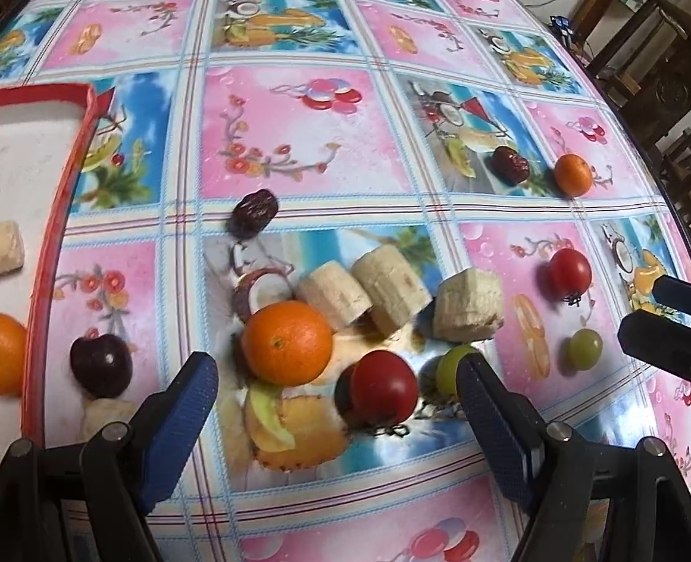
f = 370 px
Question: Depth estimate for the red-rimmed white tray located at (44, 272), please. In inches, please.
Answer: 4.8

Question: Is the surface at (168, 325) less than 3 inches from the camera?
Answer: no

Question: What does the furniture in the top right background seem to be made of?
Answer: It seems to be made of dark wood.

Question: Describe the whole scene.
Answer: Small pieces of food, including red and green round fruits, orange fruits, wrinkled dark fruits and pale cut chunks, are scattered over a table with a colourful patterned cover. A white tray with a red rim sits at the left edge, holding an orange fruit and a pale chunk. Black gripper fingers with dark blue pads reach in from the bottom, and dark furniture is visible at the top right.

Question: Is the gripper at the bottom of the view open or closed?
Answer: Open

